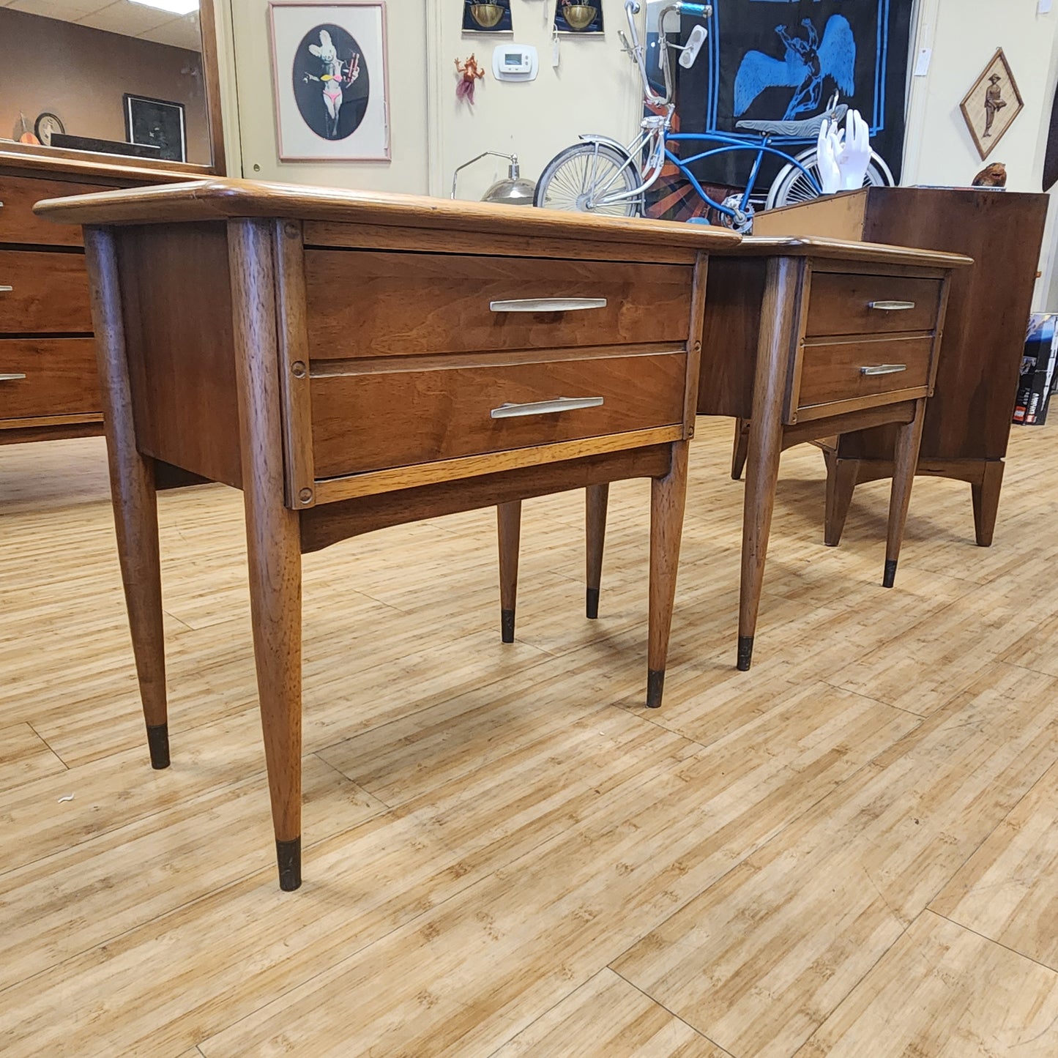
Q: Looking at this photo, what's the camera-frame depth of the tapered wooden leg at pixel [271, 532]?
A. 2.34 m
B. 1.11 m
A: B
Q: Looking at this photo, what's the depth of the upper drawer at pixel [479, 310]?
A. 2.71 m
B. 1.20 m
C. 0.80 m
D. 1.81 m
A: B
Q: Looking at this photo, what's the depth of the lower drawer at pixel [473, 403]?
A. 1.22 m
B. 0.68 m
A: A
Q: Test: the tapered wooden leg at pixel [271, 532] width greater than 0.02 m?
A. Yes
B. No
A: A
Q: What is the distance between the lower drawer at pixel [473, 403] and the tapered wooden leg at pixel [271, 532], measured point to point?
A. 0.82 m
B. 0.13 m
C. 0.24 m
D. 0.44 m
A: C
